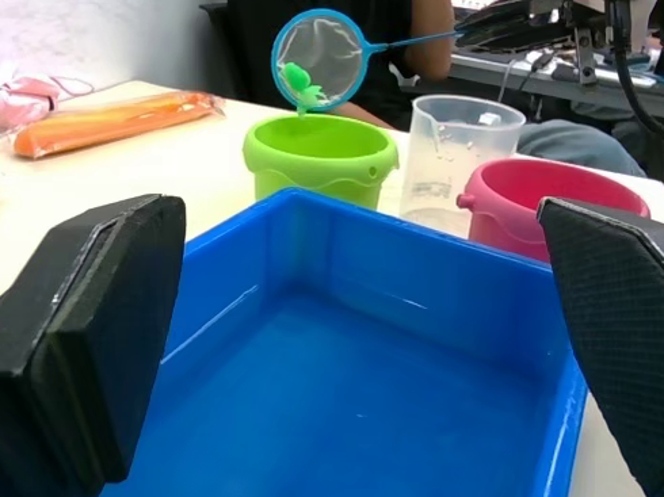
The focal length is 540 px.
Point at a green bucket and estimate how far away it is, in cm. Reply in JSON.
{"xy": [312, 165], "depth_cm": 38.5}
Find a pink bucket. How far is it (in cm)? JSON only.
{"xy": [531, 180], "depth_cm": 41.3}
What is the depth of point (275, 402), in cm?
27.9
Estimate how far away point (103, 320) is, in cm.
6.2
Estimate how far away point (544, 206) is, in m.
0.099
